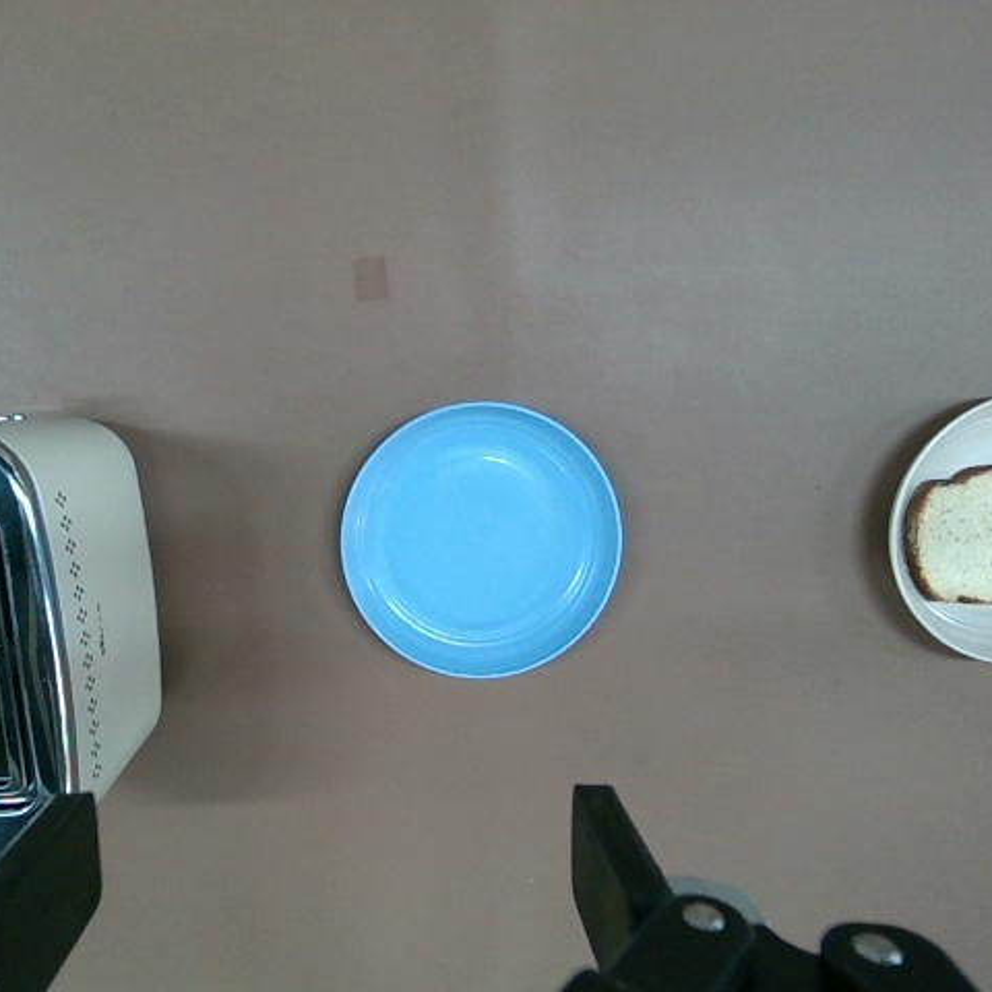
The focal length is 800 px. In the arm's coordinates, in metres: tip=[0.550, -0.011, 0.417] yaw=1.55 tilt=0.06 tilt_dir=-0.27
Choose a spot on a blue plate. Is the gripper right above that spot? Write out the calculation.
Blue plate: at (482, 540)
Going straight down, the gripper lands at: (385, 509)
Gap right in the image ≈ 0.071 m
Gap up in the image ≈ -0.024 m
Image right, in the arm's axes = (cos(yaw), sin(yaw)) = (cos(1.55), sin(1.55)) = (0.021, 1.000)
Image up, in the arm's axes = (-sin(yaw), cos(yaw)) = (-1.000, 0.021)
Move = gap right * image right + gap up * image up = 0.071 * (0.021, 1.000) + (-0.024) * (-1.000, 0.021) = (0.025, 0.070) m
Target = tip + move = (0.550, -0.011) + (0.025, 0.070) = (0.575, 0.059) m
Distance to move = sqrt(0.025^2 + 0.070^2) = 0.074 m
Lined up (within 0.02 m)? 0.074 >= 0.02, so no
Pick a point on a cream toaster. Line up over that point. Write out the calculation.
Cream toaster: at (87, 600)
Going straight down, the gripper lands at: (385, 509)
Gap right in the image ≈ -0.167 m
Gap up in the image ≈ -0.030 m
Image right, in the arm's axes = (cos(yaw), sin(yaw)) = (cos(1.55), sin(1.55)) = (0.021, 1.000)
Image up, in the arm's axes = (-sin(yaw), cos(yaw)) = (-1.000, 0.021)
Move = gap right * image right + gap up * image up = -0.167 * (0.021, 1.000) + (-0.030) * (-1.000, 0.021) = (0.026, -0.168) m
Target = tip + move = (0.550, -0.011) + (0.026, -0.168) = (0.576, -0.179) m
Distance to move = sqrt(0.026^2 + (-0.168)^2) = 0.170 m
Lined up before moving (within 0.02 m)? 0.170 >= 0.02, so no
